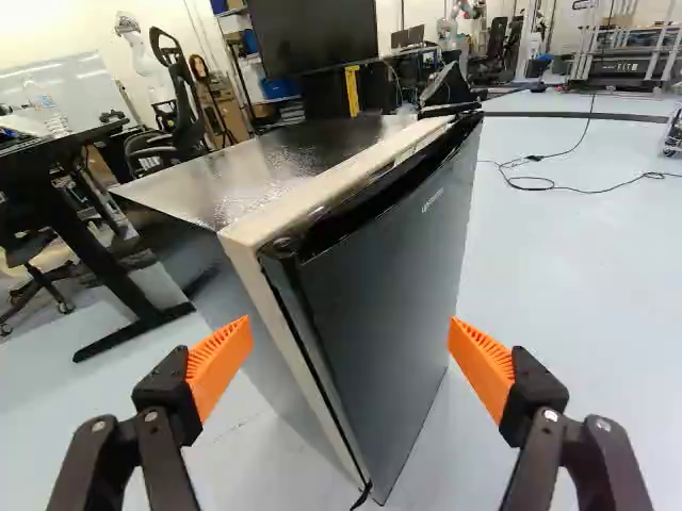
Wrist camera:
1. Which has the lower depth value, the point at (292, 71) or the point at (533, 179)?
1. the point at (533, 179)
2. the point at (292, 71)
1
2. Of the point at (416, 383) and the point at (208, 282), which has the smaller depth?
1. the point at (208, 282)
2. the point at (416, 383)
1
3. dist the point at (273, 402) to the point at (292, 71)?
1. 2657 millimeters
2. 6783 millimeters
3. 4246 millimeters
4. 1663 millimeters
3
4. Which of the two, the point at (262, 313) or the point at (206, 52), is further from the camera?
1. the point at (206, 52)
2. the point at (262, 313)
1
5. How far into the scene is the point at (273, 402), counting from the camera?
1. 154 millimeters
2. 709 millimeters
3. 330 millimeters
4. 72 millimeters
2
